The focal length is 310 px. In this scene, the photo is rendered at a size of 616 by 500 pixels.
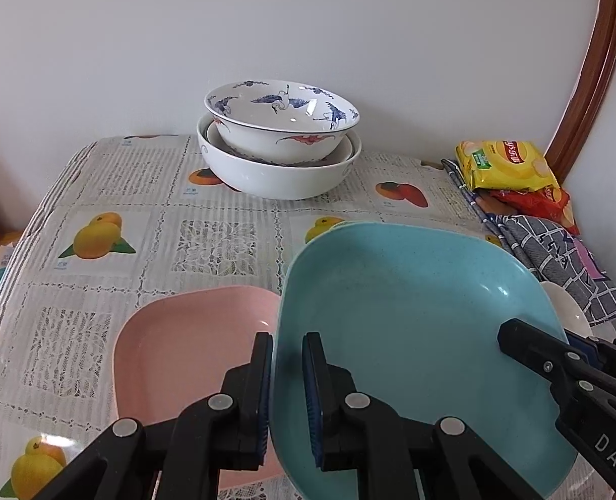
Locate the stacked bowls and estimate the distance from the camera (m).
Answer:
(281, 140), 0.285 m

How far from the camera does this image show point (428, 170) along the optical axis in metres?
0.50

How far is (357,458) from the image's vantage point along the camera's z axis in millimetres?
62

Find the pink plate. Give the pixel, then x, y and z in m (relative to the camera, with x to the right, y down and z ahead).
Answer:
[180, 347], at (-0.092, 0.070, 0.204)

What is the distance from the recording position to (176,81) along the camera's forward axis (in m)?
0.37

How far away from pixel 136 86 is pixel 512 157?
0.61 meters

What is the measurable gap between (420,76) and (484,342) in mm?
452

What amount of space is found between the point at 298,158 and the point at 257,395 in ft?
0.86

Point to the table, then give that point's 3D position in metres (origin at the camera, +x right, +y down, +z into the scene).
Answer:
(54, 196), at (-0.318, -0.074, 0.292)

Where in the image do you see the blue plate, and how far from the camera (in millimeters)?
(407,316), 151 millimeters

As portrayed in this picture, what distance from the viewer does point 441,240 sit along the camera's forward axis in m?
0.16

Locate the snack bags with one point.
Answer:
(503, 165)

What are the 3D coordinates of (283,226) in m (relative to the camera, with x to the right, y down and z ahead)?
(-0.026, -0.025, 0.322)

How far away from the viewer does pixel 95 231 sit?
268mm

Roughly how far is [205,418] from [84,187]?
37.6 centimetres

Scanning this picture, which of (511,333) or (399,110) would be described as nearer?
(511,333)

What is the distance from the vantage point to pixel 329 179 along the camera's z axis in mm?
319

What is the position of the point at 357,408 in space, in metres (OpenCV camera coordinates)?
(0.013, 0.041, 0.073)

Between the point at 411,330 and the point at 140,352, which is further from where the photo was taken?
the point at 140,352

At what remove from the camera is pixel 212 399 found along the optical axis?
2.85 inches

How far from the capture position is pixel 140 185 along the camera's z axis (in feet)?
1.09

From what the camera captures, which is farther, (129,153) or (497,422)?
(129,153)
